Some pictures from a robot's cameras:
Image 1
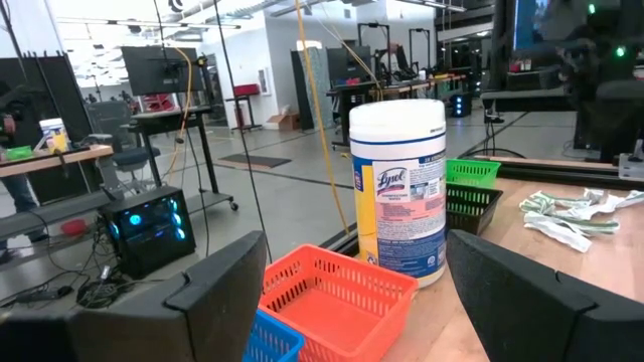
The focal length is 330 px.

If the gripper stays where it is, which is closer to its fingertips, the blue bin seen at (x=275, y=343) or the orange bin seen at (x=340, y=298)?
blue bin

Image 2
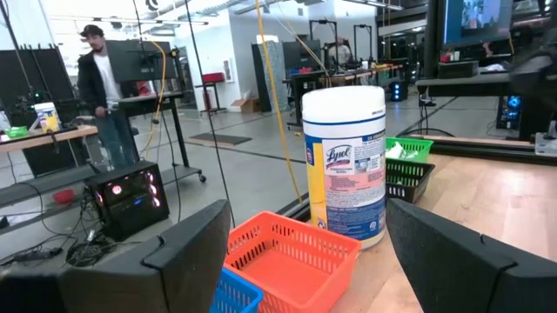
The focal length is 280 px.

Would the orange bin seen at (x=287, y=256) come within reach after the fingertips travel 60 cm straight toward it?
Yes.

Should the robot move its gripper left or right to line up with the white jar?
right

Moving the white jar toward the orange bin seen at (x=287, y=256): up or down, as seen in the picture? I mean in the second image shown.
down

